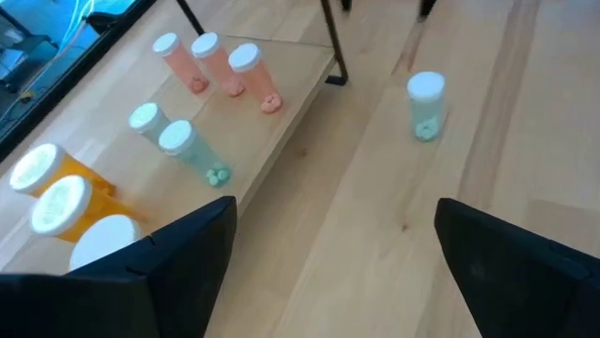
(1) After a quarter turn counterclockwise, is the small bottle at <246, 64> above or below the white cap at <63, 203>? Return JSON.
Solution: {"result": "above"}
(2) What sign is the white cap at <63, 203>'s horizontal offset from centre if rightward counts as positive, positive or negative? Return JSON.
Solution: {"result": "negative"}
